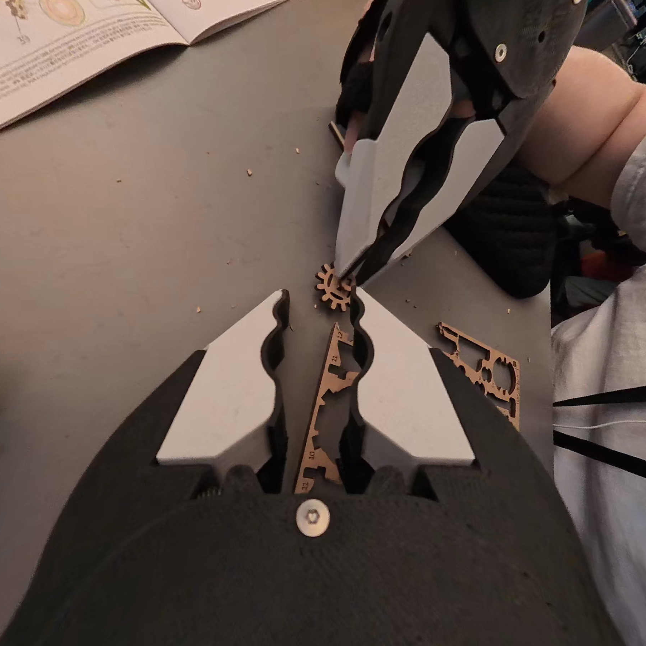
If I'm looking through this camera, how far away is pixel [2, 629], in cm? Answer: about 9.1 centimetres
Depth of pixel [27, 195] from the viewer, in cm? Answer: about 11.1 centimetres
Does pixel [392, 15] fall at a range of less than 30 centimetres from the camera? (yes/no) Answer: yes
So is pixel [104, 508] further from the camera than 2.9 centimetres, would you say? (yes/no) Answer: yes
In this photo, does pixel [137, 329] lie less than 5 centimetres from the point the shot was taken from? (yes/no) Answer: no
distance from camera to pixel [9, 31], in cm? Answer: about 11.3 centimetres
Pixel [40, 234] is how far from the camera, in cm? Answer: about 11.1 centimetres
